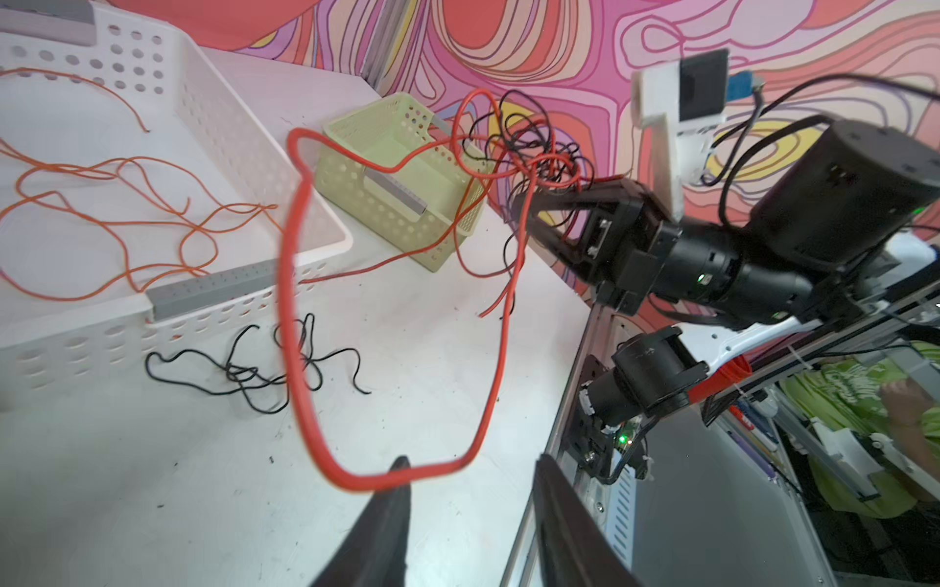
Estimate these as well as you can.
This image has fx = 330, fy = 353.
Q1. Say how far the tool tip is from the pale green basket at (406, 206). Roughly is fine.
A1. About 35cm

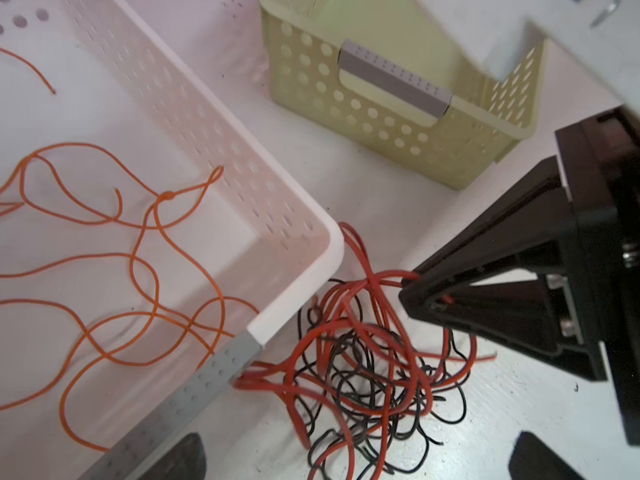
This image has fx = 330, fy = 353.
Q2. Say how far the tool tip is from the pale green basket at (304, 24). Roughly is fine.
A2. About 23cm

